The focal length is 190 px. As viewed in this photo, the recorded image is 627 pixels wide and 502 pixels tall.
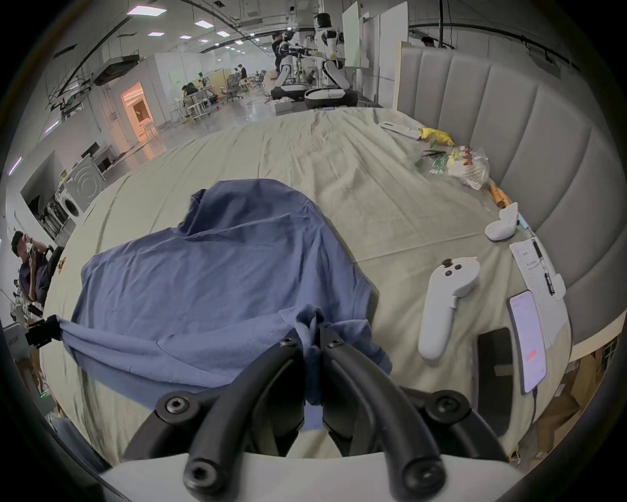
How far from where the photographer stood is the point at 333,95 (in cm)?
181.1

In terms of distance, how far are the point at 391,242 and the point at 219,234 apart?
249mm

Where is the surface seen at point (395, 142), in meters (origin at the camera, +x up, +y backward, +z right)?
(0.295, -0.416, 0.222)

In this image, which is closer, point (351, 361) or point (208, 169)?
point (351, 361)

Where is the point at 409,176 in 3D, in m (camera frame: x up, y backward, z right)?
(0.152, -0.326, 0.196)

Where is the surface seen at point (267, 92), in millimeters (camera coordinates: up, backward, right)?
(4382, -3782, -1284)

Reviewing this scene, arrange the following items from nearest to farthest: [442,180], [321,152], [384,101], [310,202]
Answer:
[310,202], [442,180], [321,152], [384,101]

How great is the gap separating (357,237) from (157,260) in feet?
1.080

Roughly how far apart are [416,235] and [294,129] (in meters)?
0.508

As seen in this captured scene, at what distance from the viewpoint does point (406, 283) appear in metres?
0.208

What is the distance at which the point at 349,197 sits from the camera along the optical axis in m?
0.298

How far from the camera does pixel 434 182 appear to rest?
0.315 meters

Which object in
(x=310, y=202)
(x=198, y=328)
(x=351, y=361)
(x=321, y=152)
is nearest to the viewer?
(x=351, y=361)

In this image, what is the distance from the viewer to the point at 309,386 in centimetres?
8.4

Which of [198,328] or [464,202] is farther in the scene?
[464,202]

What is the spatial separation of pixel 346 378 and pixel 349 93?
2778 mm

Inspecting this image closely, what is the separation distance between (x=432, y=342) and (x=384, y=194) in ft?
0.793

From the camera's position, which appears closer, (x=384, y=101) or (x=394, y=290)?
(x=394, y=290)

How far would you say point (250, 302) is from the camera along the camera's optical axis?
0.688 feet

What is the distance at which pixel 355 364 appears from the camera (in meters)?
0.067

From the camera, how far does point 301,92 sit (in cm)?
258.1

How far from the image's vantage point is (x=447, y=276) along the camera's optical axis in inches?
7.01

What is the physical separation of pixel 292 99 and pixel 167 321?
3720 millimetres
